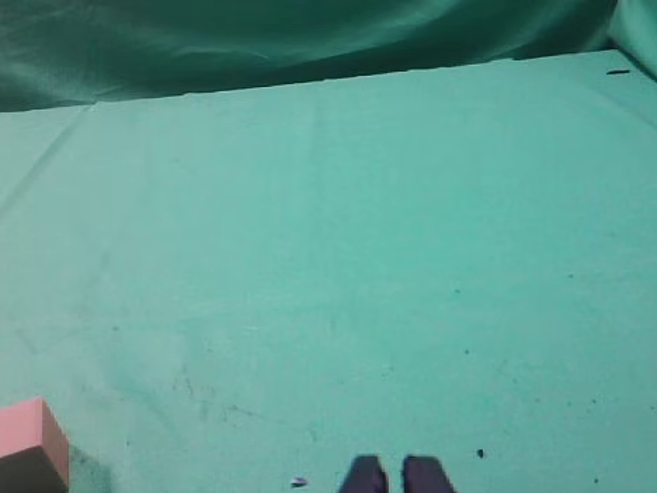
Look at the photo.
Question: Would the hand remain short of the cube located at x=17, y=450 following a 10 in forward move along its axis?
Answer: No

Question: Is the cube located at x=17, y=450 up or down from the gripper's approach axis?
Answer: Down

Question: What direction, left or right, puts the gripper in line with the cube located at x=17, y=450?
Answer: Left

